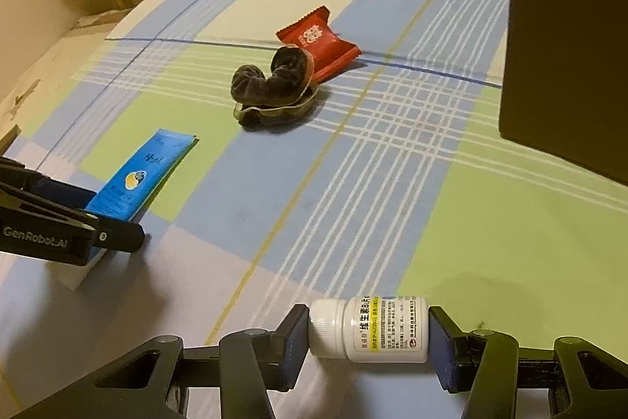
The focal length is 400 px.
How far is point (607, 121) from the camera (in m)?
0.174
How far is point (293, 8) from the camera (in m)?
0.348
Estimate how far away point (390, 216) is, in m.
0.212
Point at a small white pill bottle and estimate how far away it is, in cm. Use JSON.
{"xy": [363, 328], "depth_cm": 13.2}
